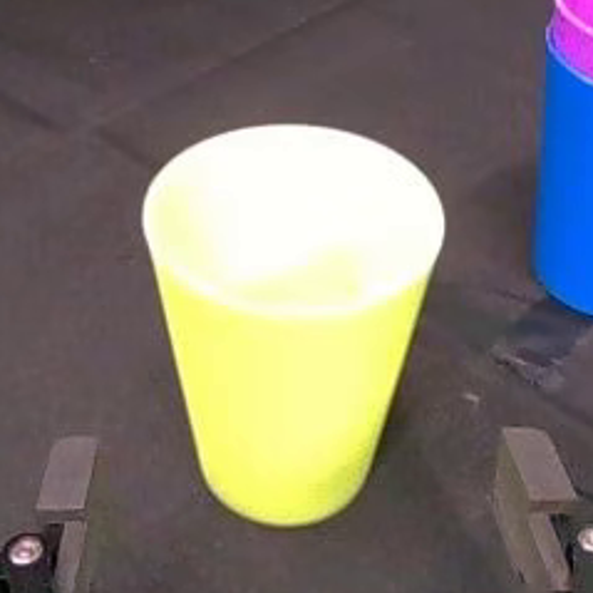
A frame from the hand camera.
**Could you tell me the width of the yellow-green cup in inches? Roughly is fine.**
2in

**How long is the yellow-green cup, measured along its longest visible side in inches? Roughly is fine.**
4in

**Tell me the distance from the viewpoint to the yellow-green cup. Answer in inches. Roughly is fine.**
9in

